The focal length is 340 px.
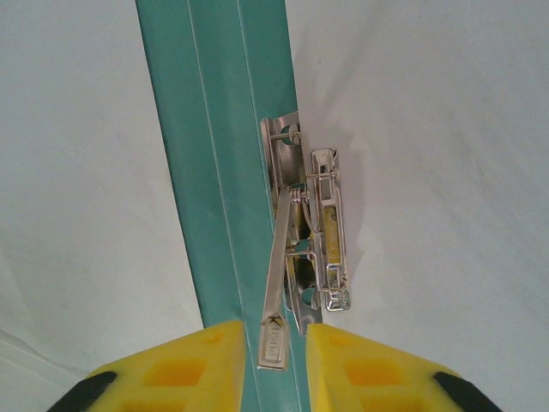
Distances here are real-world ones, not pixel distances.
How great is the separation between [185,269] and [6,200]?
0.091m

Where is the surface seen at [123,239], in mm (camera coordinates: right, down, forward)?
(-70, 14, 155)

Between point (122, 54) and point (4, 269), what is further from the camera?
point (4, 269)

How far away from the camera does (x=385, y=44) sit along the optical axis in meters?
0.129

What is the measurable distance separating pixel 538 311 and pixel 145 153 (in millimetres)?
181

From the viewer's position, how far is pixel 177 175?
147 mm

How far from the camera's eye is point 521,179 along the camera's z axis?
0.133 m

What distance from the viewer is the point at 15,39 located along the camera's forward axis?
5.65 inches

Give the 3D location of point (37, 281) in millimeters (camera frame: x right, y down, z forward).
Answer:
(-116, 36, 163)

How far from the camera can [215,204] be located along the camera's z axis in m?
0.147

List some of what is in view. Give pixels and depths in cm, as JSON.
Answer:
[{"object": "clip lever", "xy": [280, 249], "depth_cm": 11.8}, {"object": "open folder", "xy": [206, 129], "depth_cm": 14.2}]

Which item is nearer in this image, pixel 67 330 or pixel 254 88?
pixel 254 88

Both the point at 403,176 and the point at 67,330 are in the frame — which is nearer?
the point at 403,176

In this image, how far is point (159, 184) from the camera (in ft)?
0.485

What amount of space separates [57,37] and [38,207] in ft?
0.248

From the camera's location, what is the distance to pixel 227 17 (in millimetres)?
133

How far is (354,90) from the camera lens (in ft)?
0.436

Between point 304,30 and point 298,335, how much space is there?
0.422ft
